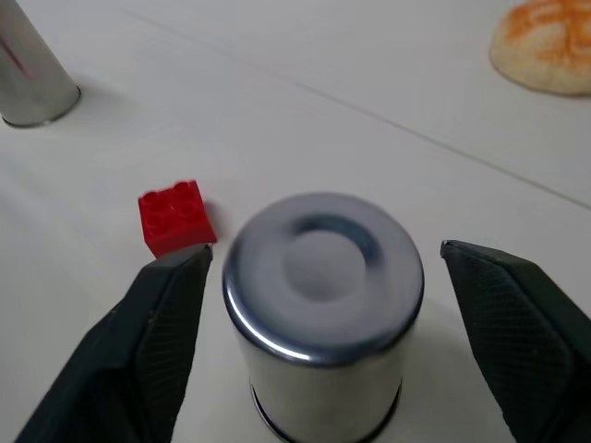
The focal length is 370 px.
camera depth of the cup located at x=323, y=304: 8.2 cm
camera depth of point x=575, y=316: 6.2 cm
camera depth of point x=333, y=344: 7.7 cm
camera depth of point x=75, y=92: 28.1 cm
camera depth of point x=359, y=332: 7.9 cm
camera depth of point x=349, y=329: 7.9 cm
